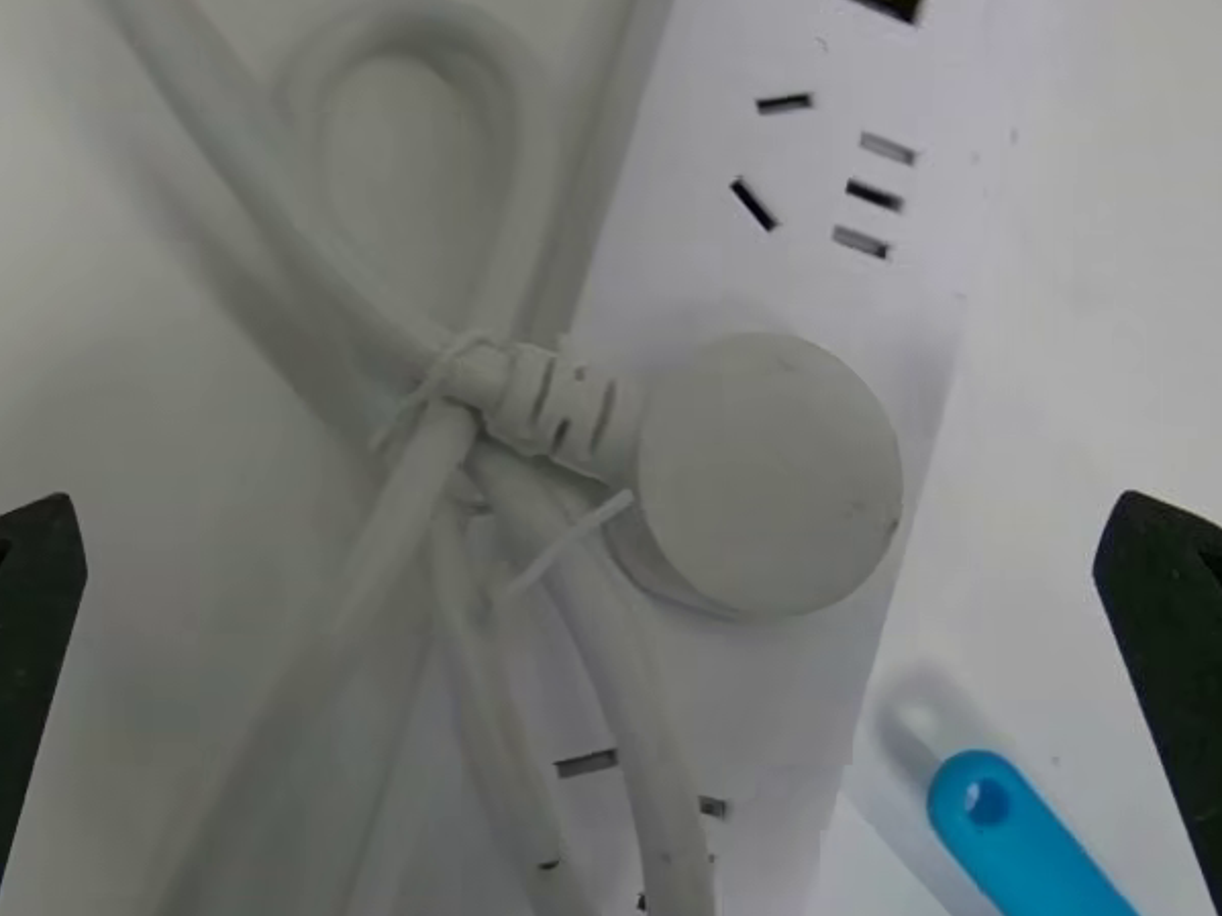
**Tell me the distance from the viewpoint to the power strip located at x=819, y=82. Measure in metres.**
It's about 0.168 m away.

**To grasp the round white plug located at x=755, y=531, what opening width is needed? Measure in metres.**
The round white plug located at x=755, y=531: about 0.031 m.

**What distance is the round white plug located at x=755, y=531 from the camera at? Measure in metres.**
0.150 m.

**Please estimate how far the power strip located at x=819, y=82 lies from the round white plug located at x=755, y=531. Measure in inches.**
My estimate is 2.4 in.

